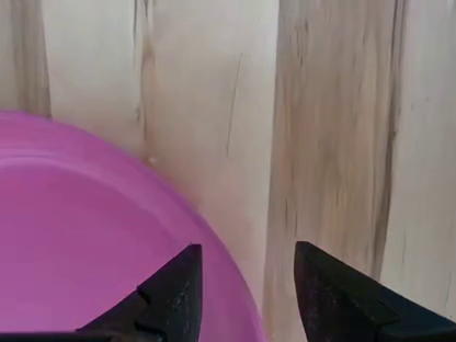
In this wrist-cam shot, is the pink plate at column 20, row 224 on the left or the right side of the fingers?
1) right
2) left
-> 2
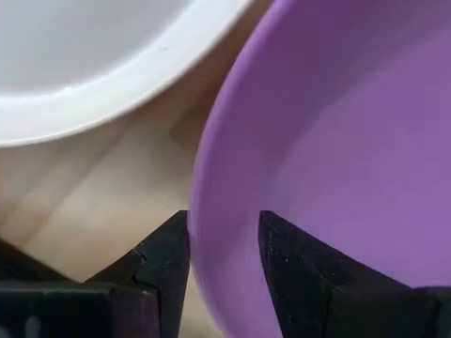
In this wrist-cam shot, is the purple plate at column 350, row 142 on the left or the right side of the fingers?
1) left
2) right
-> 2
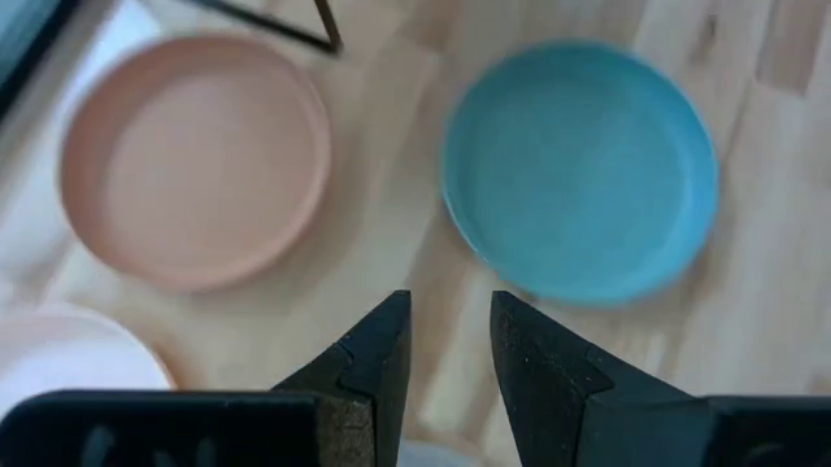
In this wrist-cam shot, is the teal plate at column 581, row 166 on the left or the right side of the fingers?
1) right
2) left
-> 1
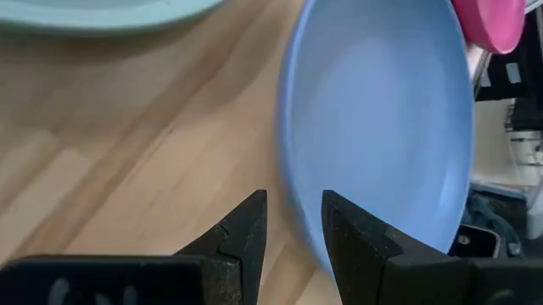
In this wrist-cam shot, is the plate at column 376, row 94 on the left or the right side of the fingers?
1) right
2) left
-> 1
